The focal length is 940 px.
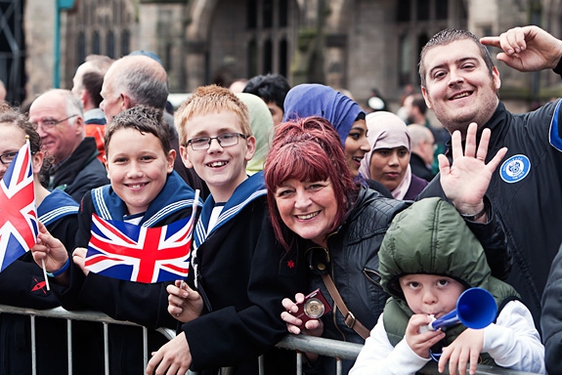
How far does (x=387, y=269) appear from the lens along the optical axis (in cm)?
309

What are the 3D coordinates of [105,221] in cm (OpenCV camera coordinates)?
(-74, 14, 392)

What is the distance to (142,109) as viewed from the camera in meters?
4.32

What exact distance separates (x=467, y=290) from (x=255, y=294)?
41.6 inches

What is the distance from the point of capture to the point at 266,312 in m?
3.57

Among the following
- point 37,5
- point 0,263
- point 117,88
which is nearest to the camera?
point 0,263

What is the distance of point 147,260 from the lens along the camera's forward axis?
12.7ft

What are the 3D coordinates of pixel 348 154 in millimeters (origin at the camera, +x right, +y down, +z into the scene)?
(358, -174, 4973)

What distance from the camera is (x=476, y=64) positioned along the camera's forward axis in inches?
147

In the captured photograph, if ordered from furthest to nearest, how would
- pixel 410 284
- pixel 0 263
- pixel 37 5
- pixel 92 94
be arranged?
1. pixel 37 5
2. pixel 92 94
3. pixel 0 263
4. pixel 410 284

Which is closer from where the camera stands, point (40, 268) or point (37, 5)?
point (40, 268)

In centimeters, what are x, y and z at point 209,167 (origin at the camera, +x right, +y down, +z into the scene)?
(-30, -8, 391)

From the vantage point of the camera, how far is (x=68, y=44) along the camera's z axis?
25.1 m

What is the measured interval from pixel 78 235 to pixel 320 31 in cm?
1657

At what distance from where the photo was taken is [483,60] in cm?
377

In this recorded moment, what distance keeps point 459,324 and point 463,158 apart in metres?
0.60

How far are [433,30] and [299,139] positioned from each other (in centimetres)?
1784

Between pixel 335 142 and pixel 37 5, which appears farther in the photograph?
pixel 37 5

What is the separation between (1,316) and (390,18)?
1780 cm

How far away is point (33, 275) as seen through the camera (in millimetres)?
4226

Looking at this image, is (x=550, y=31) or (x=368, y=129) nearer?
(x=368, y=129)

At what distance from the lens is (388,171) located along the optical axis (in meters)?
5.76

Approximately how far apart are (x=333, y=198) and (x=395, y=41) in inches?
719
